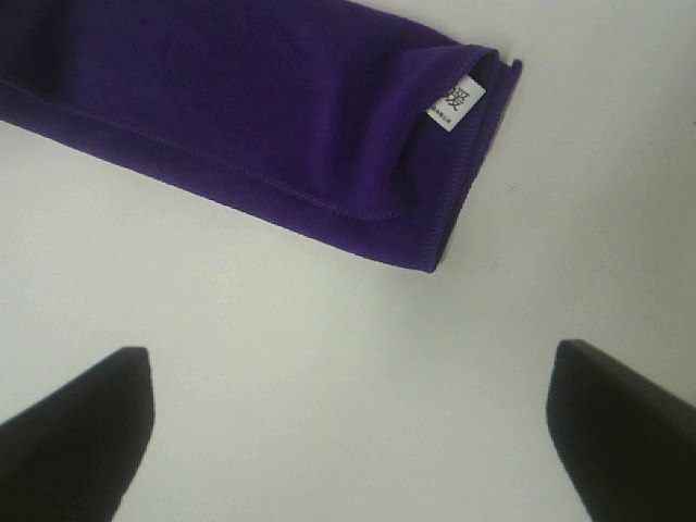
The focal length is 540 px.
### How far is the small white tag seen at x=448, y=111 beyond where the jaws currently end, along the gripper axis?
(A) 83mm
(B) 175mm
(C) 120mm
(B) 175mm

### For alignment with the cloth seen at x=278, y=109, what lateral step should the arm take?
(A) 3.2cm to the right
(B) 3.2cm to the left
(B) 3.2cm to the left

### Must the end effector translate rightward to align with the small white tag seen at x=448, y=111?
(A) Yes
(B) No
(A) Yes

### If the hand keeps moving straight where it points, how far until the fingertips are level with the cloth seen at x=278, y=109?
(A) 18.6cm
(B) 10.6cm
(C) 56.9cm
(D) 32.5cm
(A) 18.6cm

